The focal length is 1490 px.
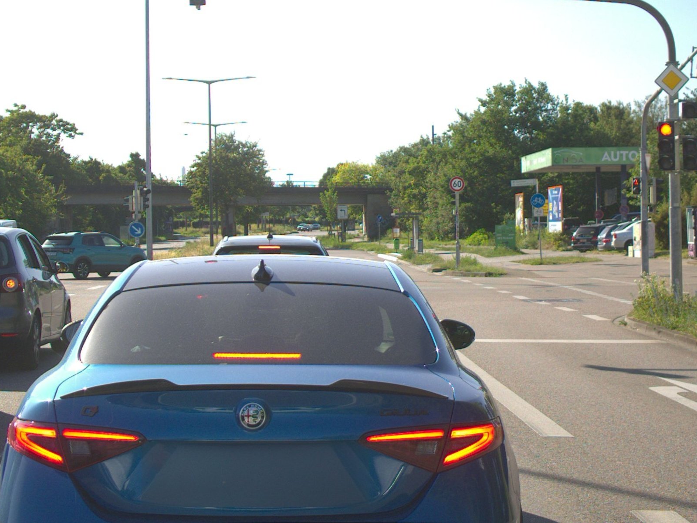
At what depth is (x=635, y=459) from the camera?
407 inches

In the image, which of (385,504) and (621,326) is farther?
(621,326)

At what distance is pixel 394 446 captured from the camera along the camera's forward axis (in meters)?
4.62

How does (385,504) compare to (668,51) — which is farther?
(668,51)

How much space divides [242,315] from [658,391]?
10.5m

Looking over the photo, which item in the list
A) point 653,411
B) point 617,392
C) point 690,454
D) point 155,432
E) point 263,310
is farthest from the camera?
point 617,392

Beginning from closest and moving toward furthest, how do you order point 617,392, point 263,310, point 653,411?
point 263,310 → point 653,411 → point 617,392

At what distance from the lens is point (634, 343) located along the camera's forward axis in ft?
68.6

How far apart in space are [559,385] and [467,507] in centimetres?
1078

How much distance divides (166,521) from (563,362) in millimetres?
13818

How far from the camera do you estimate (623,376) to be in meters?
16.4

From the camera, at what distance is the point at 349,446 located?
4580 mm

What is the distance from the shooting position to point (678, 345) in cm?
2063

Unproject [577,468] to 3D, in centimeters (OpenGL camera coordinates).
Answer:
(149, -134, -976)

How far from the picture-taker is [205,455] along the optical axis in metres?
4.34

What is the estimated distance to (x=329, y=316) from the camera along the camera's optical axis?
5.28 m

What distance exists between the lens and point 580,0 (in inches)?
973

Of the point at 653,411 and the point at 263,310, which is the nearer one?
the point at 263,310

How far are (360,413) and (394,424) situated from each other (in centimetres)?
11

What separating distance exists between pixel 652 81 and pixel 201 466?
21.6 metres

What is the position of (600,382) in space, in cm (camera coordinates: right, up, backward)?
(264, -125, -1570)

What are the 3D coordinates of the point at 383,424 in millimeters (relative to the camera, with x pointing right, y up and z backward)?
(108, -498, -4592)

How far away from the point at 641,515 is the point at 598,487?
0.87 m
